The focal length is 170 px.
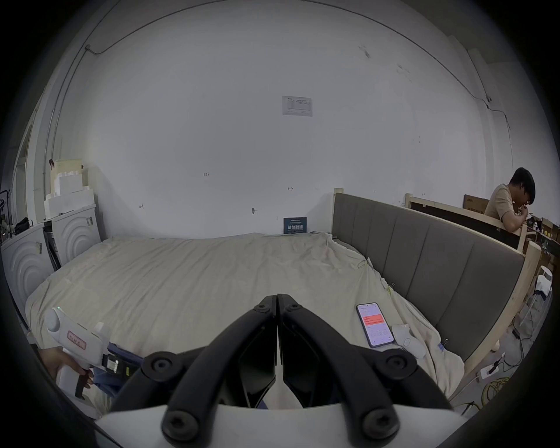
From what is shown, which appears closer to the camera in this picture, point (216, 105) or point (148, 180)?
point (216, 105)

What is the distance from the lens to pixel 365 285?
54.0 cm

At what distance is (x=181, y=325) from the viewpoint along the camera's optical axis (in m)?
0.379

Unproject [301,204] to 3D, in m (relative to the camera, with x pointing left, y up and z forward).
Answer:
(-0.158, 0.150, 1.216)

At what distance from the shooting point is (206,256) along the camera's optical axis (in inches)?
32.56

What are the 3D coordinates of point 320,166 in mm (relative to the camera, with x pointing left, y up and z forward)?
(-295, 430, 1156)

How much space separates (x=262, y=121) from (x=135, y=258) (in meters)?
1.219

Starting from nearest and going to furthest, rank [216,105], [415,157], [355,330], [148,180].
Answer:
[355,330] → [216,105] → [148,180] → [415,157]

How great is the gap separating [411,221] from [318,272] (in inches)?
16.35

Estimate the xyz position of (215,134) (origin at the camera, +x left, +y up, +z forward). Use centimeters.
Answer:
(45.9, 64.5, 101.2)

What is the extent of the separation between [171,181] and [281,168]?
0.841 meters

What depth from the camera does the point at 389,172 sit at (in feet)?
3.995

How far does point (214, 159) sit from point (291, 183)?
580 millimetres

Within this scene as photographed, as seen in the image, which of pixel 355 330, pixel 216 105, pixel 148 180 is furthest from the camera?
pixel 148 180

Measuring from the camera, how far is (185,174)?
1060mm

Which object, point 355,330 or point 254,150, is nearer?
point 355,330

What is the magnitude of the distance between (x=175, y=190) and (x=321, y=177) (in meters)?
1.113

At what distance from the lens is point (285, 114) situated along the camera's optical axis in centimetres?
102.9

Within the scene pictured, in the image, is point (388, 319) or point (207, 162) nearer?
point (388, 319)

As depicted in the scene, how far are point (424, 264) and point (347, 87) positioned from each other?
141.2cm

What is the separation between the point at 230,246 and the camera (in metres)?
0.973

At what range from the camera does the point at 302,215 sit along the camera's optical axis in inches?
48.69

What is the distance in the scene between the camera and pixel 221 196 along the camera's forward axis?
1137 millimetres
